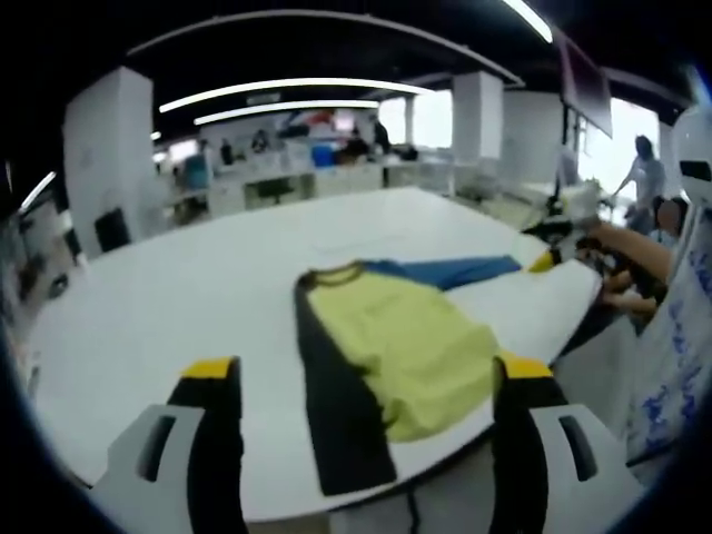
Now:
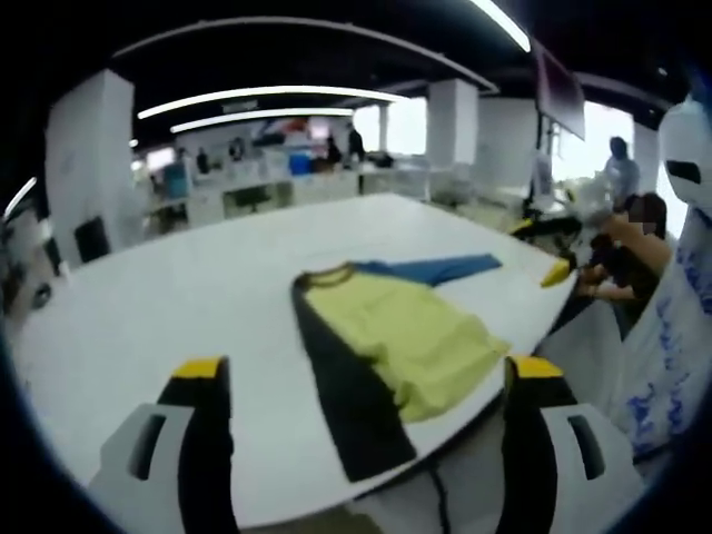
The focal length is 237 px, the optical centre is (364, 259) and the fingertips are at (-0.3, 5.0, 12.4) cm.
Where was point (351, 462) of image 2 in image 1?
[327, 477]
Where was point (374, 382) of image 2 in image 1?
[364, 395]
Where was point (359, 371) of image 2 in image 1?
[350, 381]
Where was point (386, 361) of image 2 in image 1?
[379, 372]
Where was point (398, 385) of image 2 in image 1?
[388, 401]
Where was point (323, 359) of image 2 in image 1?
[315, 366]
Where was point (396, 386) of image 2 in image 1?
[386, 402]
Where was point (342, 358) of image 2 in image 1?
[334, 366]
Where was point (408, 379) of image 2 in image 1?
[399, 396]
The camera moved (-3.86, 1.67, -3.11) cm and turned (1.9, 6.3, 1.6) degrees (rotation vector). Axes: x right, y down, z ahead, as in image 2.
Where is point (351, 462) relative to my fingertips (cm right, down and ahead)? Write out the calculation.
Match in image 1: (327, 477)
Lens distortion: too large to triangulate
Estimated depth: about 20.1 cm
Right of the camera: about -1.6 cm
Down from the camera: about 23.8 cm
Offset = (right, down, depth) - fingertips = (-1.6, 23.8, 20.1) - (-0.3, 5.0, 12.4) = (-1.3, 18.8, 7.7) cm
Between the fingers? no
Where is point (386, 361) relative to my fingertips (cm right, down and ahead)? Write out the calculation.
Match in image 1: (379, 372)
Lens distortion: small
With the camera's turn undone = (379, 372) rotated by (-1.9, -6.3, -1.6) degrees = (356, 382)
Disparity in x = 356 - 386 = -30 px
Pixels from centre = 356 - 364 = -8 px
Depth = (focal length * move right - pixels from centre * move ahead) / disparity = (237 * (-3.86) - (-8) * (-3.11)) / (-30) = (-914.82 - 24.88) / (-30) = -939.7 / (-30) = 31.3 cm
Right of the camera: about 3.1 cm
Down from the camera: about 14.3 cm
Offset = (right, down, depth) - fingertips = (3.1, 14.3, 31.3) - (-0.3, 5.0, 12.4) = (3.4, 9.3, 18.9) cm
Between the fingers? no
